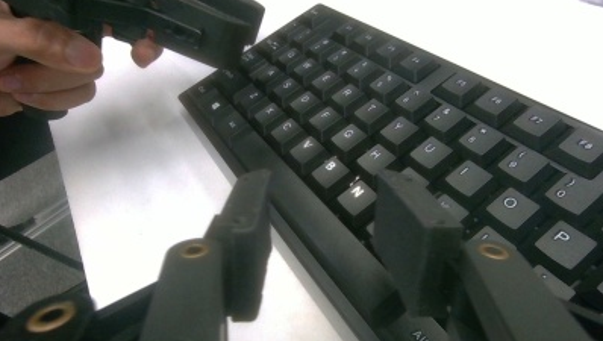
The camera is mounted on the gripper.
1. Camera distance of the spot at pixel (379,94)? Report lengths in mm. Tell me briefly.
That's 174 mm.
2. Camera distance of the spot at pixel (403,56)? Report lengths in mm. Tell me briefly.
That's 189 mm.
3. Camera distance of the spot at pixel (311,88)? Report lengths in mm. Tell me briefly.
That's 193 mm.
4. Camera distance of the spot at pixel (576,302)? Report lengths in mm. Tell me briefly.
That's 104 mm.
